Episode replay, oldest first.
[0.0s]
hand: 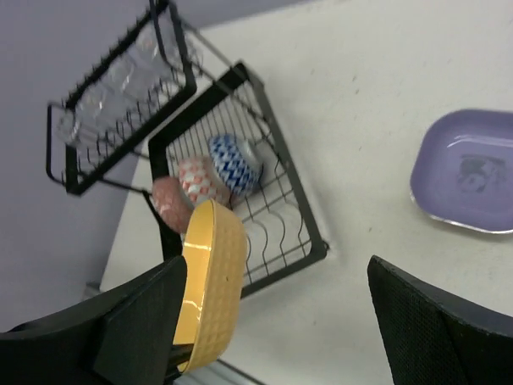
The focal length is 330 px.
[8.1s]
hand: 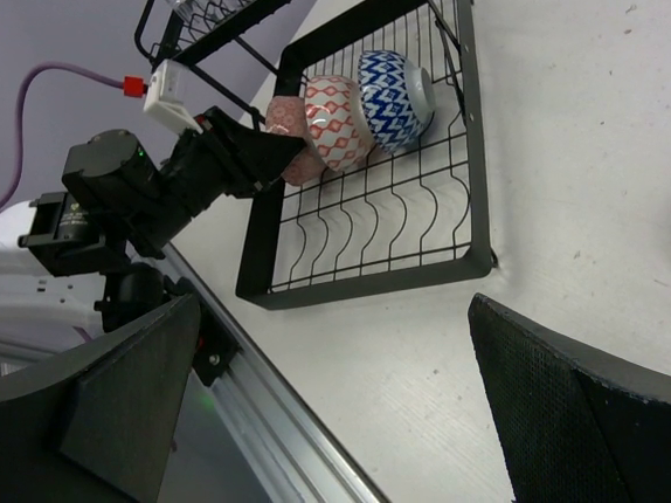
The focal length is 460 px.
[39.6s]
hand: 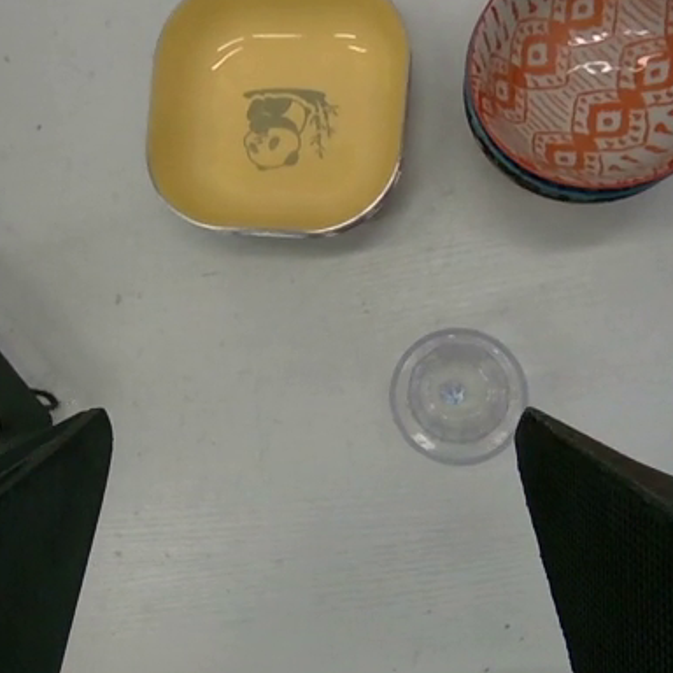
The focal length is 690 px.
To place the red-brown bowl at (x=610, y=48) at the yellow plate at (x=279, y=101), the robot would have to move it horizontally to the left in the image.
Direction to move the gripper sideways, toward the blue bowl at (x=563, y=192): right.
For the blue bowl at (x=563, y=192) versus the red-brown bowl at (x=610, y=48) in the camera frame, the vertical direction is down.
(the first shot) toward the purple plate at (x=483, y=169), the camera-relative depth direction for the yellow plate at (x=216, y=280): farther
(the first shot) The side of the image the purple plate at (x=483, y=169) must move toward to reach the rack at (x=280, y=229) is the left.
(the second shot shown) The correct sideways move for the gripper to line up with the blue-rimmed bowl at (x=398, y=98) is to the right.
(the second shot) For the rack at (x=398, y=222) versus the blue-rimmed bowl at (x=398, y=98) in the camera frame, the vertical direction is down.
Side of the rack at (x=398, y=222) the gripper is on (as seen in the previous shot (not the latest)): left
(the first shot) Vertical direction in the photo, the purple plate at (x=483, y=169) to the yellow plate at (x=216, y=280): down.
